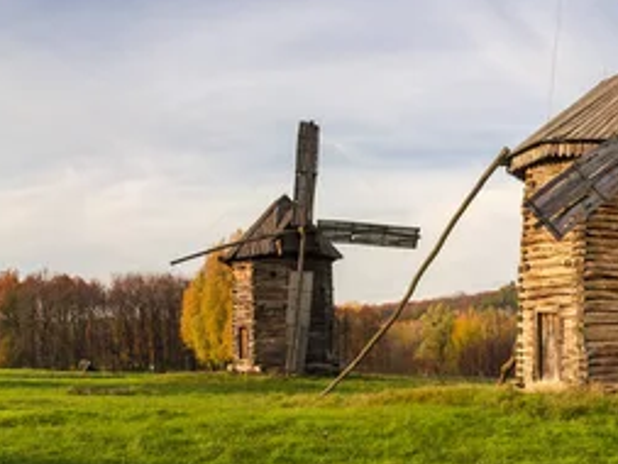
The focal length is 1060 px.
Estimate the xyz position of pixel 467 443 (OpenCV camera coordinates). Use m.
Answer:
(3.00, 4.02, 20.87)

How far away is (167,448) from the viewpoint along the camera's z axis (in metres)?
20.1

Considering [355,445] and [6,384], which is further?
[6,384]

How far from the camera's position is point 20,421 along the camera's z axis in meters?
23.7

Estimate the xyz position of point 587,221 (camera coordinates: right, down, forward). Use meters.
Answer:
(6.79, -0.29, 26.77)

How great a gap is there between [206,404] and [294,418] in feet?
17.3

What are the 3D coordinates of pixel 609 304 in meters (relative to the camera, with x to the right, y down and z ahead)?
(7.21, 1.72, 26.51)

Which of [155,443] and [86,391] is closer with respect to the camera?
[155,443]

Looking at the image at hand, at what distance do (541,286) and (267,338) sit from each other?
64.1 feet

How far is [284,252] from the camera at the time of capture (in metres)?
44.7

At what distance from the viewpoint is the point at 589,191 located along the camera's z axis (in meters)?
25.0

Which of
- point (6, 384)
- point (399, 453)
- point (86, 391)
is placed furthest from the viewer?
point (6, 384)

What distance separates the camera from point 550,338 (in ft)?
90.6

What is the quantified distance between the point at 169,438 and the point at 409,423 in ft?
16.5

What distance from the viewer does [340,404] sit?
1033 inches

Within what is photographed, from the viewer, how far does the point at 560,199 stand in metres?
24.9

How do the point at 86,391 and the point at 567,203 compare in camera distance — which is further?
the point at 86,391

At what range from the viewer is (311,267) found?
45.6m

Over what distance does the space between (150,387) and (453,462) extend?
1983 centimetres

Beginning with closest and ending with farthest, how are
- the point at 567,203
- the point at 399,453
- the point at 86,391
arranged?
the point at 399,453
the point at 567,203
the point at 86,391

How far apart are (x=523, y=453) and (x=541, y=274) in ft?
27.9

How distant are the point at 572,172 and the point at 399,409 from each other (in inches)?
265

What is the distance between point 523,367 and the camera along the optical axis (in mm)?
28129
